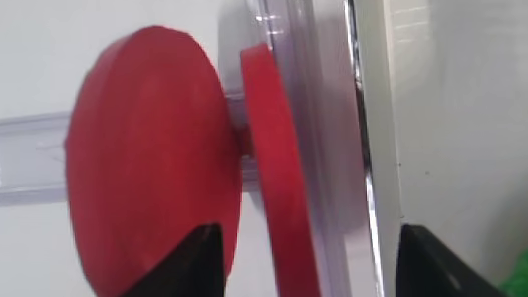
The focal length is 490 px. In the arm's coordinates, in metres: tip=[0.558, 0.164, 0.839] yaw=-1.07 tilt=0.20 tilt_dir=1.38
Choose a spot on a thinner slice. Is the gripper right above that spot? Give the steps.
Thinner slice: at (280, 213)
Going straight down, the gripper lands at: (310, 244)
Offset right in the picture ≈ -0.003 m
Offset up in the picture ≈ 0.017 m
Picture right, in the arm's axes = (cos(yaw), sin(yaw)) = (cos(-1.07), sin(-1.07)) = (0.480, -0.877)
Picture up, in the arm's axes = (-sin(yaw), cos(yaw)) = (0.877, 0.480)
Move = offset right × picture right + offset up × picture up = -0.003 × (0.480, -0.877) + 0.017 × (0.877, 0.480) = (0.013, 0.011) m
Goal = tip + move = (0.558, 0.164) + (0.013, 0.011) = (0.571, 0.175) m
Distance to move = √(0.013² + 0.011²) = 0.017 m
Lined up (within 0.02 m)? 0.017 < 0.02, so yes
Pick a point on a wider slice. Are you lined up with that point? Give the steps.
Wider slice: at (150, 183)
Going straight down, the gripper lands at: (310, 244)
Offset right in the picture ≈ -0.035 m
Offset up in the picture ≈ 0.017 m
Picture right, in the arm's axes = (cos(yaw), sin(yaw)) = (cos(-1.07), sin(-1.07)) = (0.480, -0.877)
Picture up, in the arm's axes = (-sin(yaw), cos(yaw)) = (0.877, 0.480)
Move = offset right × picture right + offset up × picture up = -0.035 × (0.480, -0.877) + 0.017 × (0.877, 0.480) = (-0.002, 0.039) m
Goal = tip + move = (0.558, 0.164) + (-0.002, 0.039) = (0.556, 0.203) m
Distance to move = √((-0.002)² + 0.039²) = 0.039 m
Lined up (within 0.02 m)? 0.039 ≥ 0.02, so no
